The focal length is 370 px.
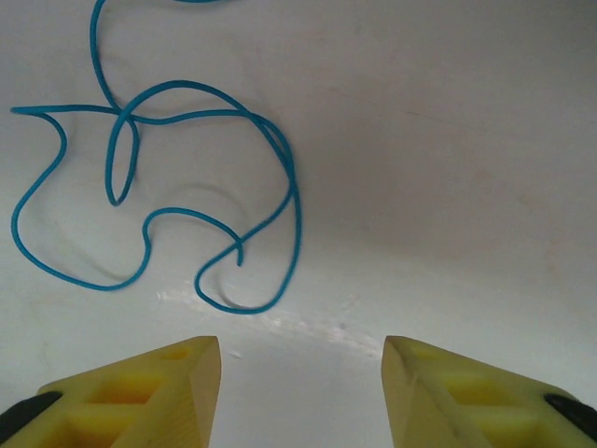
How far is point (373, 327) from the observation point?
0.135 meters

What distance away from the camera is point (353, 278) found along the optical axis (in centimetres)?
13.1

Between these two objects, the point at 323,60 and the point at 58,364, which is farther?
the point at 58,364

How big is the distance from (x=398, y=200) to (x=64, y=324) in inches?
5.60

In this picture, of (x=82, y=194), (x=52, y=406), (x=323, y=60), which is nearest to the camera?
(x=52, y=406)

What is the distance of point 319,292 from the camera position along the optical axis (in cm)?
13.4

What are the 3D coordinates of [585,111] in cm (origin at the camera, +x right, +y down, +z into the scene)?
(8.8, -3.4, 11.0)

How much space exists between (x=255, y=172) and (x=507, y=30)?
89 millimetres

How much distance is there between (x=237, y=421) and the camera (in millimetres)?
151

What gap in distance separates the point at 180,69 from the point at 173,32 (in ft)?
0.039

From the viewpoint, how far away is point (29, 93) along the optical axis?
130mm

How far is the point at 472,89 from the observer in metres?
0.113

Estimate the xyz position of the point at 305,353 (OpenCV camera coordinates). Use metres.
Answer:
(0.003, 0.049, 0.140)

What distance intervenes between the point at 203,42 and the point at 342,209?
0.072 meters

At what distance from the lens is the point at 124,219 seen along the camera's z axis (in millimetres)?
137

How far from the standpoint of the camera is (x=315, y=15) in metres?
0.113

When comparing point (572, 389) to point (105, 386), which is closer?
point (105, 386)

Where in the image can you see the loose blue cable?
[297, 200]
